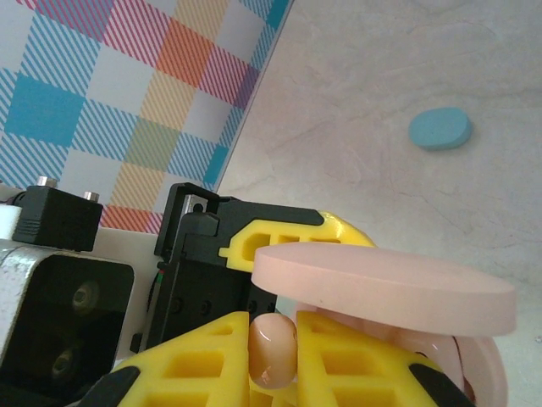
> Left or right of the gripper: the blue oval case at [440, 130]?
right
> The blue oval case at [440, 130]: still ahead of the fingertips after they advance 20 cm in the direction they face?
yes
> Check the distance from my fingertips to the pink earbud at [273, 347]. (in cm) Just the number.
1.5
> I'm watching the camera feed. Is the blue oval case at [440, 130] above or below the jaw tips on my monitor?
above
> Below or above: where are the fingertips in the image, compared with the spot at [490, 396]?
above
